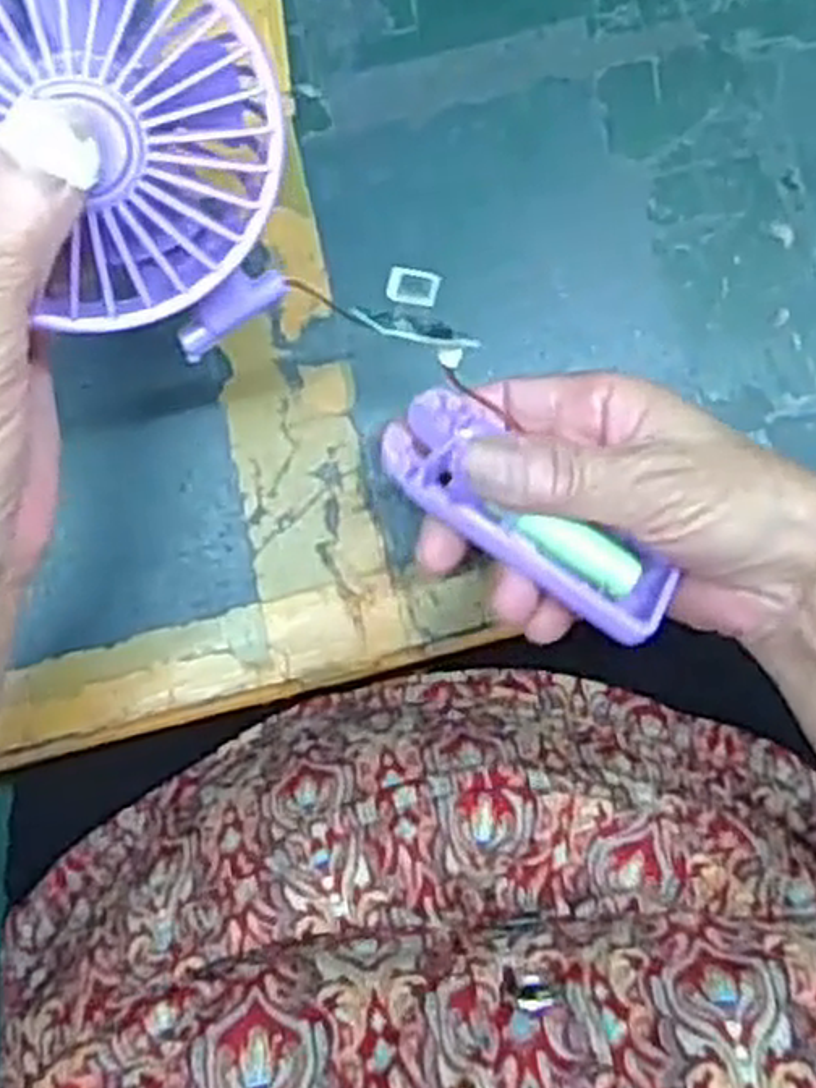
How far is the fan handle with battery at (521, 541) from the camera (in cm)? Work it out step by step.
Opposite edges: (389, 423), (661, 625)
Actual size: about 9.9 cm
Size in the image = sqrt((661 - 389)^2 + (625 - 423)^2) = 339 px
Focal length: about 1190 px
Distance = focal length * actual size / size in the image = 1190 * 9.9 / 339 = 34.8 cm
